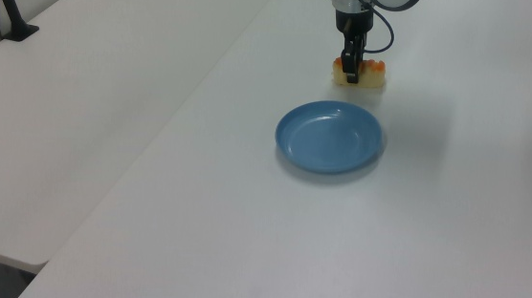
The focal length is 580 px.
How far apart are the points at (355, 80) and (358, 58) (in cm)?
5.8
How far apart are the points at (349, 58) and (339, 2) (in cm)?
11.5
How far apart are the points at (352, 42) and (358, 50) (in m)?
0.029
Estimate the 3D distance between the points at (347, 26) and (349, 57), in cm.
6.1
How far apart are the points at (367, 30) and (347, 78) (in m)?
0.127
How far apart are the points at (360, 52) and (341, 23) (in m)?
0.077
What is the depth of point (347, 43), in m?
1.150
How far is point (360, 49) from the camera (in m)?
1.168
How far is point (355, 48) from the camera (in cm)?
115.3
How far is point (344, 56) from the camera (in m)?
1.138
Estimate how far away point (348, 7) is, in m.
1.090
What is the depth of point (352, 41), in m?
1.145
